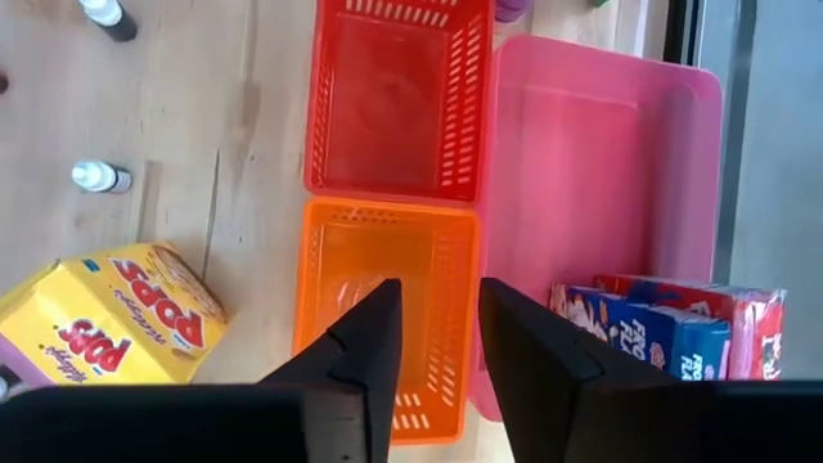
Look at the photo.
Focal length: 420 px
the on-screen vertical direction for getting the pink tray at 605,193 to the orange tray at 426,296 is down
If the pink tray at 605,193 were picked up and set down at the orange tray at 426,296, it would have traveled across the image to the left.
